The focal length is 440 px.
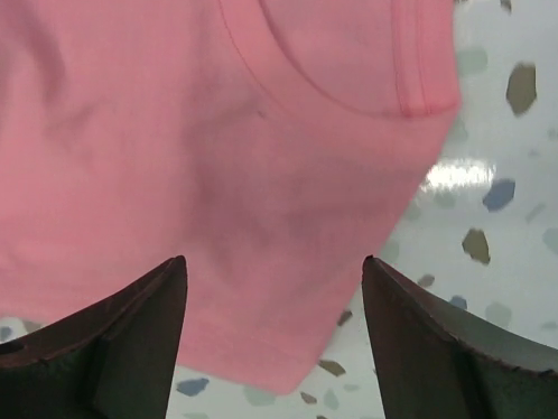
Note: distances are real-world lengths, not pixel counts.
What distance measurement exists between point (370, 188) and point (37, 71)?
0.517 ft

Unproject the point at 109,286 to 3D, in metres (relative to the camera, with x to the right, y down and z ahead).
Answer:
(-0.088, 0.040, 0.227)

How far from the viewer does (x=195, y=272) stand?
221mm

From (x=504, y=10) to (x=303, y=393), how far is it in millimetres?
205

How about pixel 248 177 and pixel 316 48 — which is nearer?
pixel 316 48

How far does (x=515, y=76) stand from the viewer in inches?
7.06

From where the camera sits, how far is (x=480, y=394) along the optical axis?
0.065 metres

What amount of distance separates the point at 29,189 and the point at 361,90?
0.538 ft

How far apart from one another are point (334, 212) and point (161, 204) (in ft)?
0.268

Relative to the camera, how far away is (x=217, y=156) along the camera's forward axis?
0.658 ft

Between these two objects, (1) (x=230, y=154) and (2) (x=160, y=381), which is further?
(1) (x=230, y=154)

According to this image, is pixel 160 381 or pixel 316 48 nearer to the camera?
pixel 160 381

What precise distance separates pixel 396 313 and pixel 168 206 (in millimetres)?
133

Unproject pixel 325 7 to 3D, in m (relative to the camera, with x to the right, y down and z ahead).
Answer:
(0.019, -0.081, 0.177)

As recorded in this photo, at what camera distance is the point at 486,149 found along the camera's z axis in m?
0.190

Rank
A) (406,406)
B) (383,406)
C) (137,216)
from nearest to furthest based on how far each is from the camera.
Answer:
(406,406)
(383,406)
(137,216)

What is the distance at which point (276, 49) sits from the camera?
18.4cm

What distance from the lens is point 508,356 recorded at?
68 mm

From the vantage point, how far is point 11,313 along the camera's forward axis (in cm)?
23.8

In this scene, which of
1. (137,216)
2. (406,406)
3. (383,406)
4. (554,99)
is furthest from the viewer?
(137,216)

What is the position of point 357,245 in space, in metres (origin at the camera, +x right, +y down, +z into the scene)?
(0.037, 0.017, 0.209)

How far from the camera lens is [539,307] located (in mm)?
211

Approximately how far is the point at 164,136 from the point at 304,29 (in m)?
0.076
